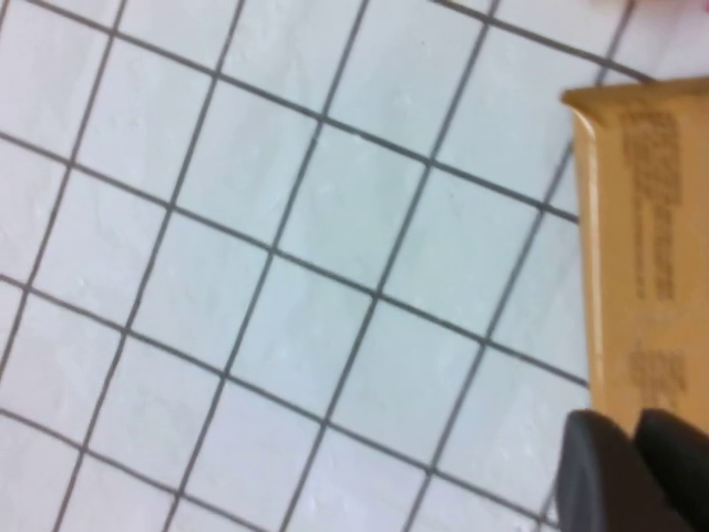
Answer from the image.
The depth of pixel column 450, row 248 exceeds that of pixel column 679, row 432 by 13.3 cm.
Measured from the camera, pixel column 312, row 305 is 24.5 cm away.
The depth of pixel column 359, row 491 is 24.9 cm.
Going straight from pixel column 550, row 264 to pixel column 450, row 248 covers 3.4 cm.
